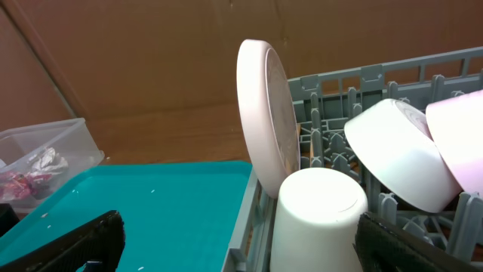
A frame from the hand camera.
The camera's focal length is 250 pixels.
[request] Would you say the small white cup at (322, 199) is left or right of the gripper?
[A] right [B] left
[reply] [A] right
[request] Report the distance the small white cup at (322, 199) lies ahead of the fingertips along the gripper's heading.
[A] 8.5 centimeters [B] 14.6 centimeters [C] 5.0 centimeters
[reply] [C] 5.0 centimeters
